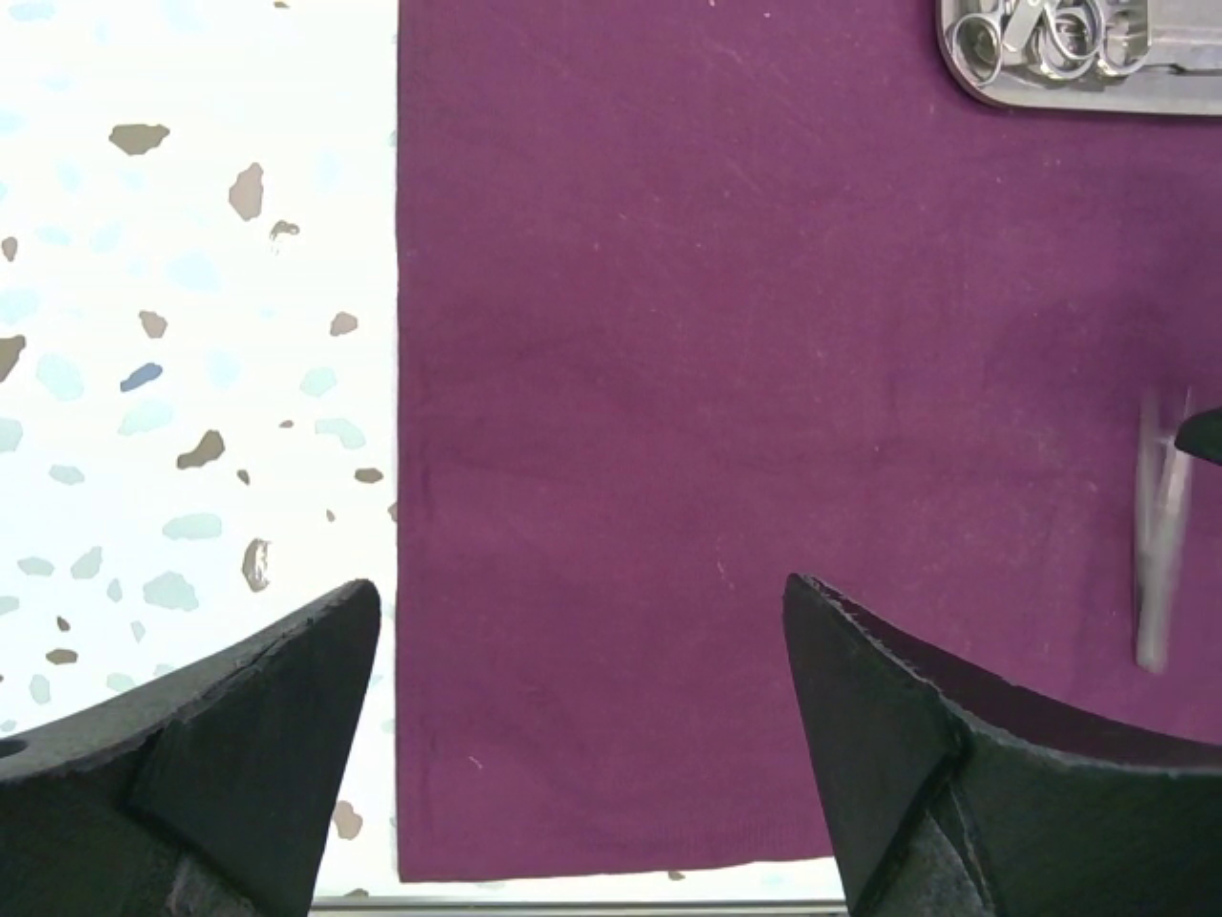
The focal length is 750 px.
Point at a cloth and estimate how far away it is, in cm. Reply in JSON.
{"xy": [766, 306], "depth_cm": 30.2}
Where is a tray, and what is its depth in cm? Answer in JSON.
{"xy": [1156, 65], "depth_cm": 31.8}
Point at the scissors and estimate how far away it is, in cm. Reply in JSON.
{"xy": [1058, 33], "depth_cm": 30.8}
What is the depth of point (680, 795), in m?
0.317
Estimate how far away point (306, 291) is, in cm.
27.5
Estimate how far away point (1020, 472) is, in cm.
32.7
